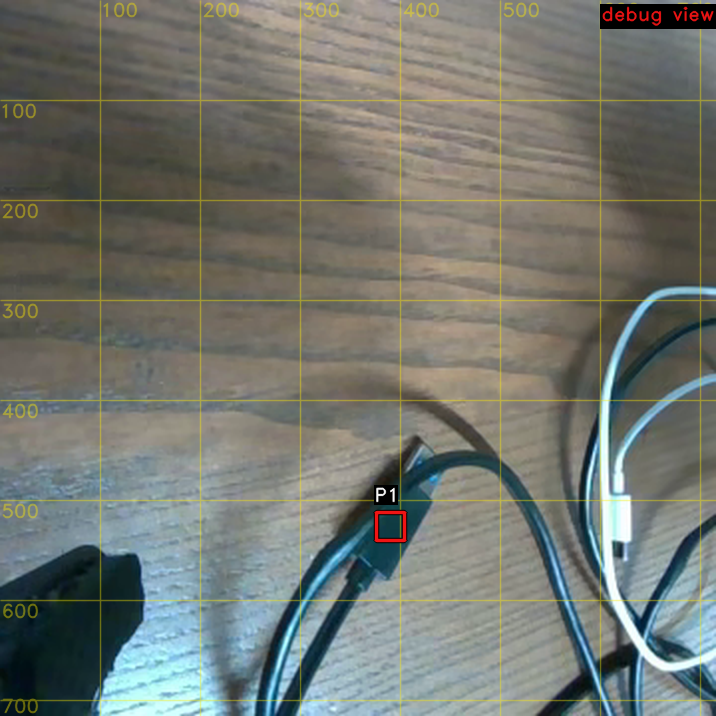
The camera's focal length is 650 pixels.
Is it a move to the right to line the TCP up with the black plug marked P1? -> no
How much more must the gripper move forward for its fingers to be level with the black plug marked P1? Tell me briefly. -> About 7.7 centimetres along the axis.
